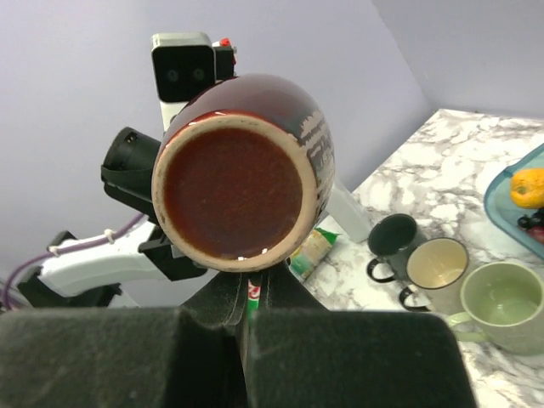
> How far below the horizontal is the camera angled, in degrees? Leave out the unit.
26
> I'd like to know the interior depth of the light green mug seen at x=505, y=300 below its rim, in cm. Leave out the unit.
8.7
